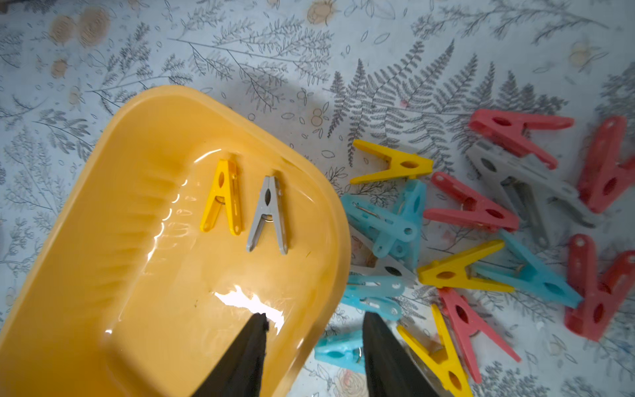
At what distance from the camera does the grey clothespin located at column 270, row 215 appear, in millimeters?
About 170 millimeters.

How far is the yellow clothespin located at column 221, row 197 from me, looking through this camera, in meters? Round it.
About 0.18 meters.

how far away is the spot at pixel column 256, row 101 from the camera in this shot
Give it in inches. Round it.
About 7 inches.

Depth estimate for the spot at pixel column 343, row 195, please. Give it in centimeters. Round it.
About 16 centimeters.

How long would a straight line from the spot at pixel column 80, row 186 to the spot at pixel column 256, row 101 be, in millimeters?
About 128 millimeters.

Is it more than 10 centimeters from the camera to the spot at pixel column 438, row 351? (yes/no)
Yes.

